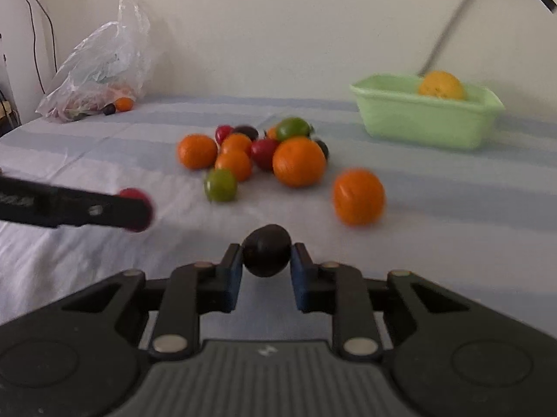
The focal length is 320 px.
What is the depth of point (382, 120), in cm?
32.0
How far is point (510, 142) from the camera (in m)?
0.299
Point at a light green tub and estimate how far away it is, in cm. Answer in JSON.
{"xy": [424, 126], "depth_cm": 29.5}
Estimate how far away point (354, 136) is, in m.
0.348
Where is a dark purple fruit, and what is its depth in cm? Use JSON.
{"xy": [266, 249], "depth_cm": 13.5}
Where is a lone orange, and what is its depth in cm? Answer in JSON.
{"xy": [358, 196], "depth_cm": 19.4}
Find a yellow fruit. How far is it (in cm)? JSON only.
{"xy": [441, 85], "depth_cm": 35.0}
